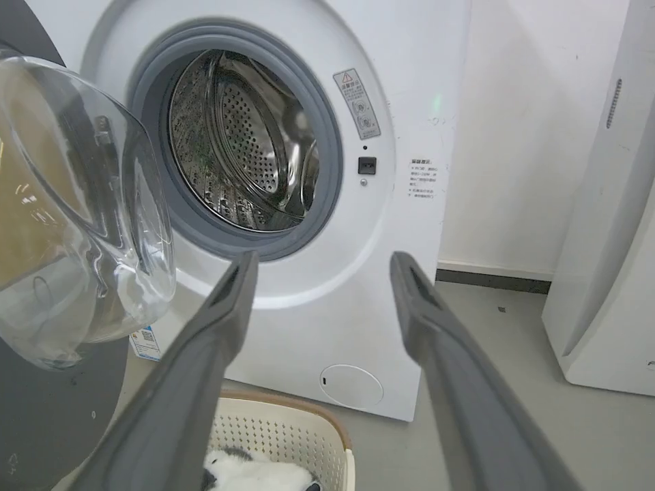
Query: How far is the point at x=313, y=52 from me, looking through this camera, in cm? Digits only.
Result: 37.5
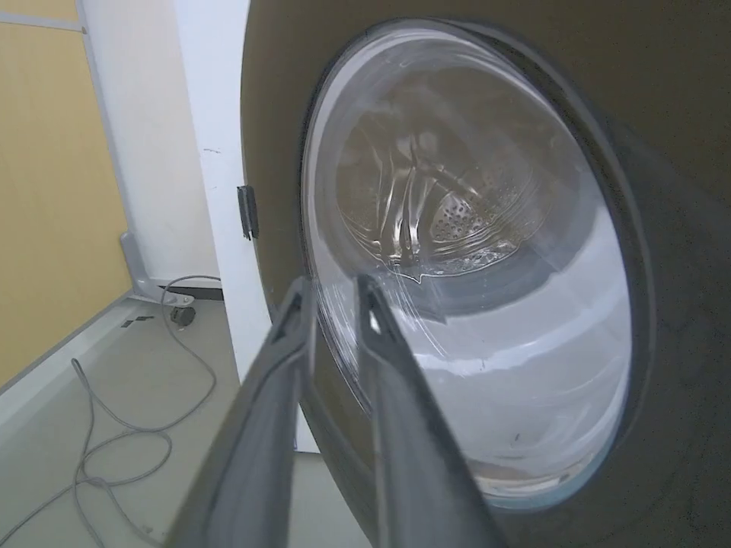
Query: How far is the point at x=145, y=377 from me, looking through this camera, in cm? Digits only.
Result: 86.0
